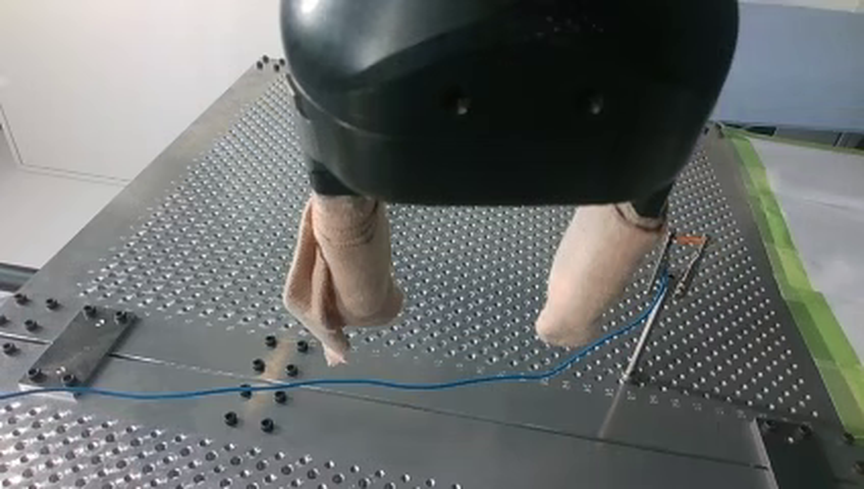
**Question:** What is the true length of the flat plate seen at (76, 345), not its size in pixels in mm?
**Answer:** 91 millimetres

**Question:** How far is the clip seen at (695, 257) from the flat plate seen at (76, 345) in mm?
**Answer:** 533 millimetres

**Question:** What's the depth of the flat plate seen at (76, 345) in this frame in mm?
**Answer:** 547 millimetres

